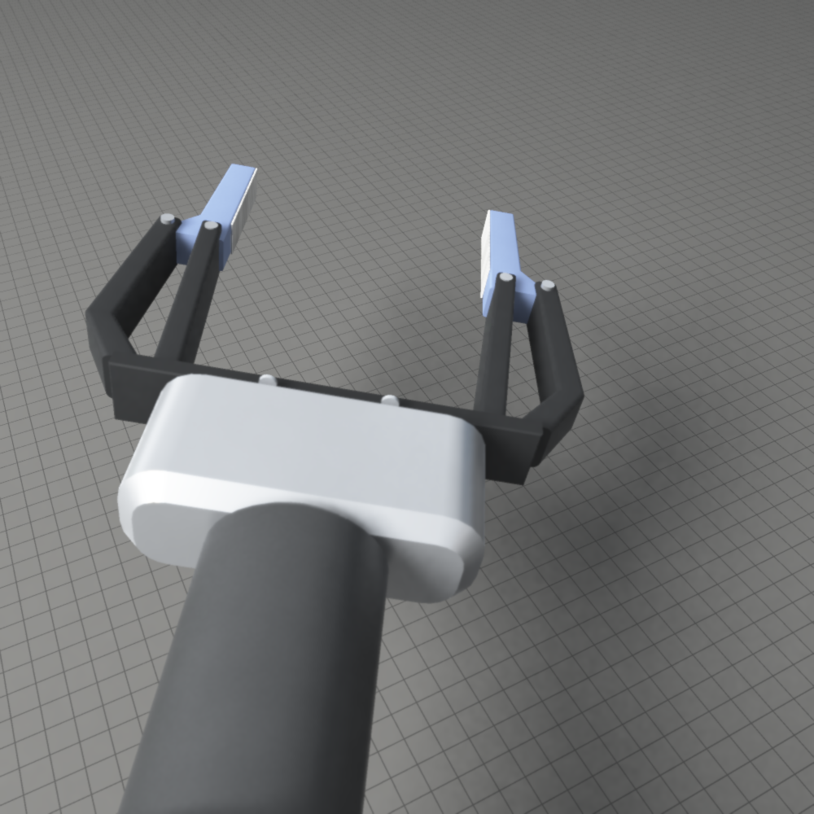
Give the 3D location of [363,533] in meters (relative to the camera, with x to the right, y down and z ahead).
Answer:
(-0.010, 0.029, 0.192)

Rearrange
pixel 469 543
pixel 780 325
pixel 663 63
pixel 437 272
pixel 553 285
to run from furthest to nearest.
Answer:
pixel 663 63, pixel 437 272, pixel 780 325, pixel 553 285, pixel 469 543

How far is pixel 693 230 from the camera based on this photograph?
504mm

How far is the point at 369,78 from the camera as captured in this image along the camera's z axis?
2.248 ft

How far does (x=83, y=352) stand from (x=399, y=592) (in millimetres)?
275

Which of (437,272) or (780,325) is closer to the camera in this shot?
(780,325)

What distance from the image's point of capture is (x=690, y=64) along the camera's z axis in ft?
2.30

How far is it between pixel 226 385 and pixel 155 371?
0.93 inches

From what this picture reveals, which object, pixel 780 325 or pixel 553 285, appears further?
pixel 780 325

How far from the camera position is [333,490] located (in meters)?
0.20

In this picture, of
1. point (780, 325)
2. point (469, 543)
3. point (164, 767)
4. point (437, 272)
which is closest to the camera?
point (164, 767)

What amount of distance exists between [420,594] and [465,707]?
8.7cm

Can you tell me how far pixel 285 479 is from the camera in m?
0.20

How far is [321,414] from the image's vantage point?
0.22 metres

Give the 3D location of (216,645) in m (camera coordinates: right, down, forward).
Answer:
(-0.037, 0.046, 0.163)

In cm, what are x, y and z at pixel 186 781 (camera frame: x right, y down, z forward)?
(-3.8, 6.4, 14.3)

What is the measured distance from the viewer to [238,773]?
0.14m

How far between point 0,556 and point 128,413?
0.13 m

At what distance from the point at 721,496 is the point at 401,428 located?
7.36 inches

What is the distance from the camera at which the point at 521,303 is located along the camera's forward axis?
0.973 ft

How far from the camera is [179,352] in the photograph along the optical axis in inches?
9.39

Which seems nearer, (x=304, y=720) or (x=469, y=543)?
(x=304, y=720)

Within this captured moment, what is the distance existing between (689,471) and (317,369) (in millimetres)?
179
